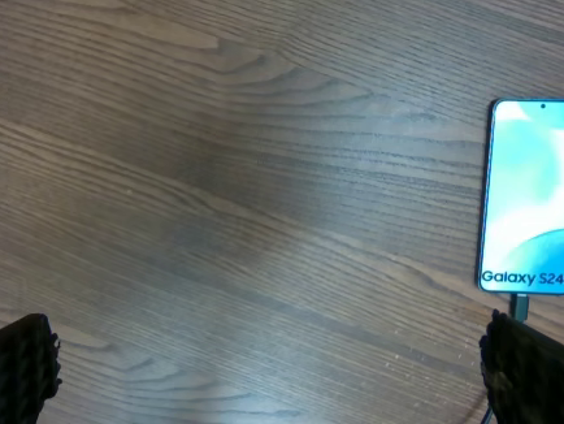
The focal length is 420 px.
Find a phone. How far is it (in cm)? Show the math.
Location: (541, 126)
Edges: (525, 293), (543, 98)
Apparent size = sqrt((543 - 525)^2 + (293 - 98)^2) = 196 px
Actual size ≈ 15.7 cm
Depth = focal length * actual size / apparent size = 420 * 15.7 / 196 = 33.6 cm
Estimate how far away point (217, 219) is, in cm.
36.2
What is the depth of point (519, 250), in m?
0.341
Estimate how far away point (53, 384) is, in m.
0.097
